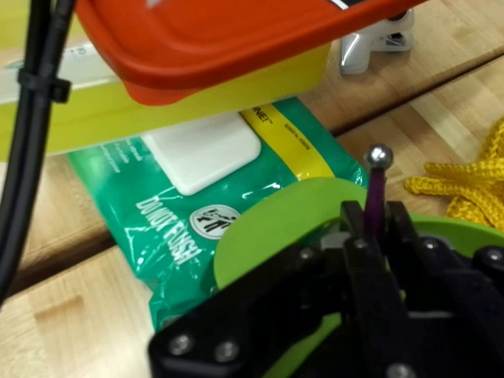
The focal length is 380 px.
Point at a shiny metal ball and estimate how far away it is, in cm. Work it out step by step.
Position in the image: (379, 158)
Edges: (364, 156), (392, 156)
Apparent span = 392 - 364 = 28 px
Physical span ~ 1.1 cm
Distance from the camera = focal length * physical span / apparent span = 380 * 1.1 / 28 = 14.9 cm
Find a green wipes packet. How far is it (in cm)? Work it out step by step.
Position in the image: (166, 224)
Edges: (115, 240), (327, 131)
Apparent span = sqrt((327 - 115)**2 + (240 - 131)**2) = 238 px
Physical span ~ 14.6 cm
Distance from the camera = focal length * physical span / apparent span = 380 * 14.6 / 238 = 23.3 cm
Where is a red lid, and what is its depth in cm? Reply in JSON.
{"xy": [180, 45], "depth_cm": 18.1}
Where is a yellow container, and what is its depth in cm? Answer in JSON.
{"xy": [101, 117], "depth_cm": 20.6}
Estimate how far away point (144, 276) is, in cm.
21.1
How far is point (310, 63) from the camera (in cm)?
24.2
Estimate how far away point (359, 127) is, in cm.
32.4
